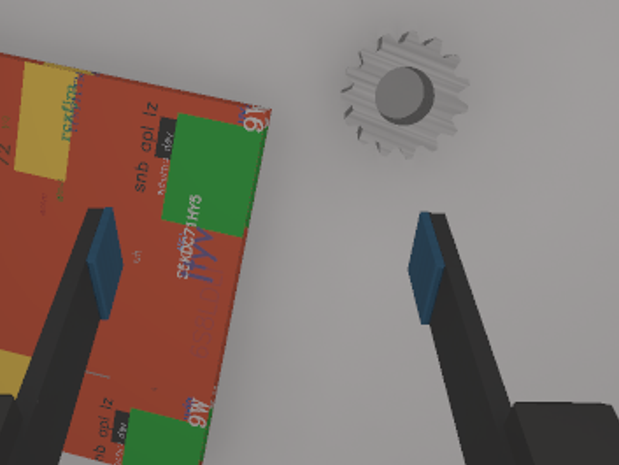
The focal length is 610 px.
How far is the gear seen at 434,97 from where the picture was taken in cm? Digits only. 16.1
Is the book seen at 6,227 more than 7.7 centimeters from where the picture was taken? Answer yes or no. yes
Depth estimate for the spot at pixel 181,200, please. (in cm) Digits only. 18.2
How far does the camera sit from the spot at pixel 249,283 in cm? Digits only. 20.2
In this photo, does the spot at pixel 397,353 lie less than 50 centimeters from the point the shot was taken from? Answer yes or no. yes
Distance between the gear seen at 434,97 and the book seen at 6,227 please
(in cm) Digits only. 13.7
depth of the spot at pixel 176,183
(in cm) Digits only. 18.1
